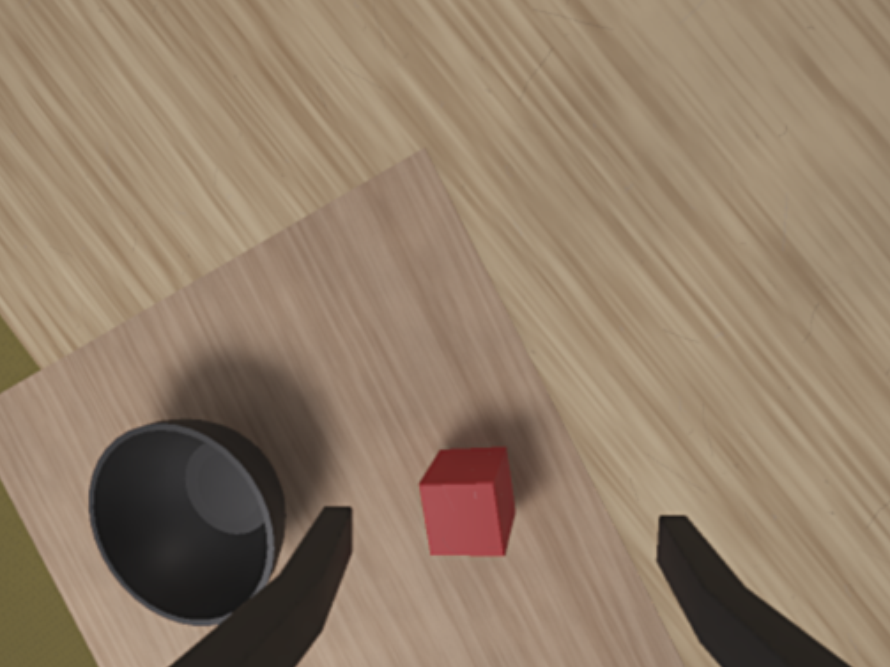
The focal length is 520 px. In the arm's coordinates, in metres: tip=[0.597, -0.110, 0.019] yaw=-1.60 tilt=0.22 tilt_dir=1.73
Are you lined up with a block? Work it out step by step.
Block: pixel (468, 501)
Where the gripper would land: (539, 403)
Error right in the image ≈ -0.024 m
Error up in the image ≈ -0.032 m
Image right, in the arm's axes = (cos(yaw), sin(yaw)) = (cos(-1.60), sin(-1.60)) = (-0.029, -1.000)
Image up, in the arm's axes = (-sin(yaw), cos(yaw)) = (1.000, -0.029)
Move = error right · image right + error up · image up = -0.024 · (-0.029, -1.000) + (-0.032) · (1.000, -0.029) = (-0.031, 0.025) m
Goal = tip + move = (0.597, -0.110) + (-0.031, 0.025) = (0.566, -0.085) m
Length of the move = √((-0.031)² + 0.025²) = 0.040 m
Lined up (within 0.02 m)? 0.040 ≥ 0.02, so no
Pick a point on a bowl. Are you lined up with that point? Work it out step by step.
Bowl: pixel (188, 519)
Where the gripper would land: (539, 403)
Error right in the image ≈ -0.182 m
Error up in the image ≈ -0.082 m
Image right, in the arm's axes = (cos(yaw), sin(yaw)) = (cos(-1.60), sin(-1.60)) = (-0.029, -1.000)
Image up, in the arm's axes = (-sin(yaw), cos(yaw)) = (1.000, -0.029)
Move = error right · image right + error up · image up = -0.182 · (-0.029, -1.000) + (-0.082) · (1.000, -0.029) = (-0.077, 0.184) m
Goal = tip + move = (0.597, -0.110) + (-0.077, 0.184) = (0.520, 0.074) m
Length of the move = √((-0.077)² + 0.184²) = 0.199 m
Lined up (within 0.02 m)? 0.199 ≥ 0.02, so no
